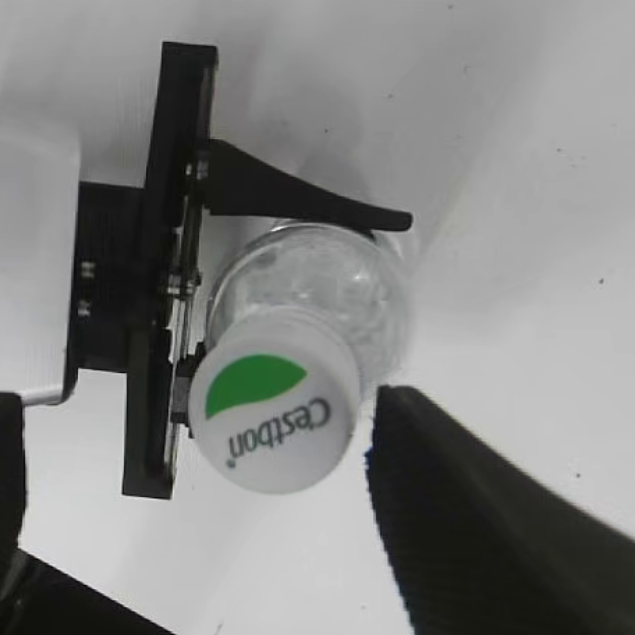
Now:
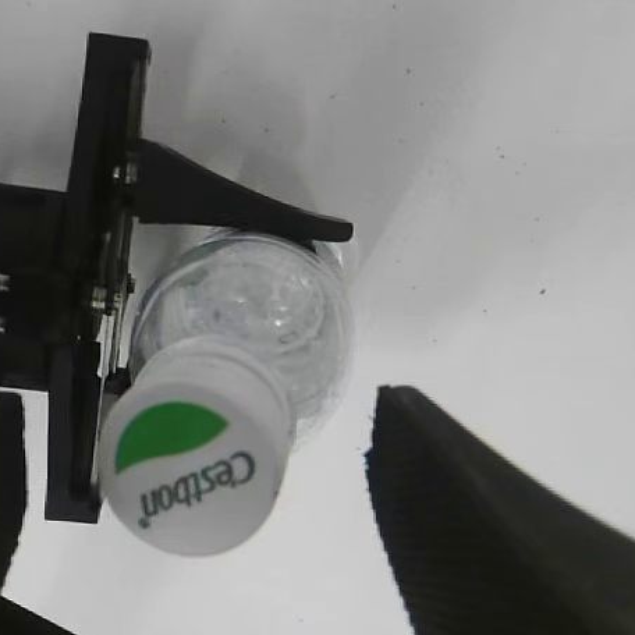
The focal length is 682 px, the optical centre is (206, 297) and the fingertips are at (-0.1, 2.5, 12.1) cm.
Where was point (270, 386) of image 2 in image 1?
[341, 346]
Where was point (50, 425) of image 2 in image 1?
[128, 404]
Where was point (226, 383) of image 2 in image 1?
[303, 340]
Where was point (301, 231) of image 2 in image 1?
[362, 221]
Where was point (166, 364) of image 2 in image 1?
[247, 325]
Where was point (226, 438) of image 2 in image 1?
[305, 386]
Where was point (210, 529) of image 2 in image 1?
[289, 470]
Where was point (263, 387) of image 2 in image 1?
[335, 346]
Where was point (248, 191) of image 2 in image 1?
[310, 186]
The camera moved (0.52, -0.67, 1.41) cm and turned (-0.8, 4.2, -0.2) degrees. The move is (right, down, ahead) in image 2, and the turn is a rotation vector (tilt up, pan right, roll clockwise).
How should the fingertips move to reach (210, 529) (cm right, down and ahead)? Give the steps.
Match in image 1: (289, 470)
Lens distortion: small
Without the rotation = (289, 470) rotated by (0.8, -4.2, 0.2) degrees = (238, 459)
Parallax in y = 459 - 529 = -70 px
Pixels from centre = 459 - 297 = 162 px
Depth = (focal length · move down - pixels from centre · move ahead) / parallax = (682 · (-0.67) - 162 · 1.41) / (-70) = (-456.94 - 228.42) / (-70) = -685.36 / (-70) = 9.8 cm
Right of the camera = (x - centre x) · depth / focal length = (210 - 206) · 9.8 / 682 = 0.1 cm
Down from the camera = (y - centre y) · depth / focal length = (529 - 297) · 9.8 / 682 = 3.3 cm
From the fingertips = (right, down, depth) - fingertips = (0.1, 3.3, 9.8) - (-0.1, 2.5, 12.1) = (0.2, 0.8, -2.3) cm
Would the fingertips close on that exact spot? yes
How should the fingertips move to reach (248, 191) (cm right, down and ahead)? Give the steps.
Match in image 1: (310, 186)
Lens distortion: small
Without the rotation = (310, 186) rotated by (0.8, -4.2, 0.2) degrees = (260, 177)
Parallax in y = 177 - 191 = -14 px
Pixels from centre = 177 - 297 = -120 px
Depth = (focal length · move down - pixels from centre · move ahead) / parallax = (682 · (-0.67) - (-120) · 1.41) / (-14) = (-456.94 - (-169.2)) / (-14) = -287.74 / (-14) = 20.6 cm
Right of the camera = (x - centre x) · depth / focal length = (248 - 206) · 20.6 / 682 = 1.3 cm
Down from the camera = (y - centre y) · depth / focal length = (191 - 297) · 20.6 / 682 = -3.2 cm
From the fingertips = (right, down, depth) - fingertips = (1.3, -3.2, 20.6) - (-0.1, 2.5, 12.1) = (1.4, -5.7, 8.5) cm
Would the fingertips close on that exact spot? no
